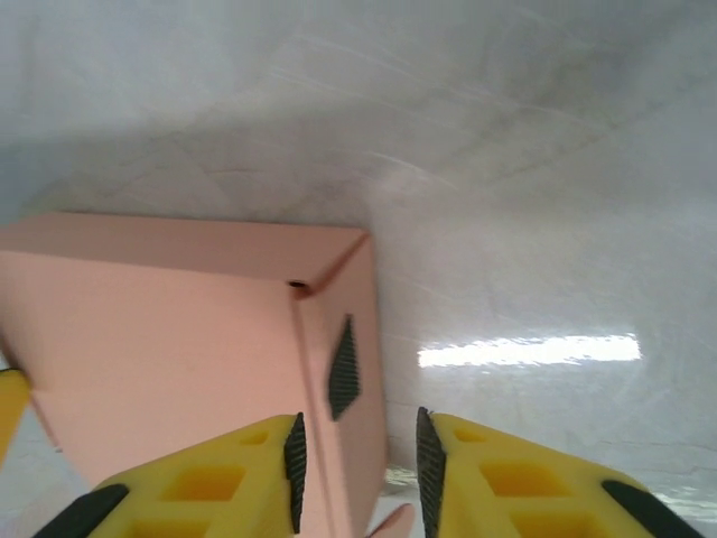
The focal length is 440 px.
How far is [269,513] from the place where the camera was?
0.202ft

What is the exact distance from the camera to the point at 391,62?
116mm

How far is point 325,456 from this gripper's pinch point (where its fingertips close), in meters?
0.037

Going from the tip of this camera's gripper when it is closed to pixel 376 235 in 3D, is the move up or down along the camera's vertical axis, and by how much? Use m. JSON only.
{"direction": "up", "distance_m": 0.046}

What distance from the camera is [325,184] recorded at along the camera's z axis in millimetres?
138

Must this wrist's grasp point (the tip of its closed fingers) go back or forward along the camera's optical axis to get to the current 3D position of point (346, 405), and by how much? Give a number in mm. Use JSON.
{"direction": "forward", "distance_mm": 33}

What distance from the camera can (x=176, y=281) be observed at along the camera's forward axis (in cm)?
12.0

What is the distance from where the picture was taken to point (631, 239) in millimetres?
111

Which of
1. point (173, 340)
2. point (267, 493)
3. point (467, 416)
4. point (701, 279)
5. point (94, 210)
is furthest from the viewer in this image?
point (94, 210)

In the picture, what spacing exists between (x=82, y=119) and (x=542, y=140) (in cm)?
16.3

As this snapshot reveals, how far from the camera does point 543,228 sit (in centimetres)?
11.8

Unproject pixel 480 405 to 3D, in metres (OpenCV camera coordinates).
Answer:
(0.043, 0.046, 0.149)

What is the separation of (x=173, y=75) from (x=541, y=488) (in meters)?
0.151

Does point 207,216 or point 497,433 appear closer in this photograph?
point 497,433

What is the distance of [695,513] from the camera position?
13.5cm

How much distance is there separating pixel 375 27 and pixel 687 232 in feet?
0.304

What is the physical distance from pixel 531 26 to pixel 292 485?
11.1cm

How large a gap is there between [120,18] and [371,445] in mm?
165

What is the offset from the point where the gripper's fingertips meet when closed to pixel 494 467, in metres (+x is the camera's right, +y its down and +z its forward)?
(0.021, -0.004, -0.024)

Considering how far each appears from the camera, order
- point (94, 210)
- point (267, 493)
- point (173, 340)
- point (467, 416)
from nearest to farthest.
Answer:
point (267, 493) < point (173, 340) < point (467, 416) < point (94, 210)

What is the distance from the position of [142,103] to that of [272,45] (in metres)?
0.057

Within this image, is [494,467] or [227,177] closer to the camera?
[494,467]

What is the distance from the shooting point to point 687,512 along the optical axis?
0.135m

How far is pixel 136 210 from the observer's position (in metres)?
0.175

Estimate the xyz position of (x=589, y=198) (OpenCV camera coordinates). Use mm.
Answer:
(60, -18, 111)

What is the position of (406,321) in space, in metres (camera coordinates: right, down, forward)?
(0.018, 0.017, 0.147)

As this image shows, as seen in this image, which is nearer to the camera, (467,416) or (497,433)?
(497,433)
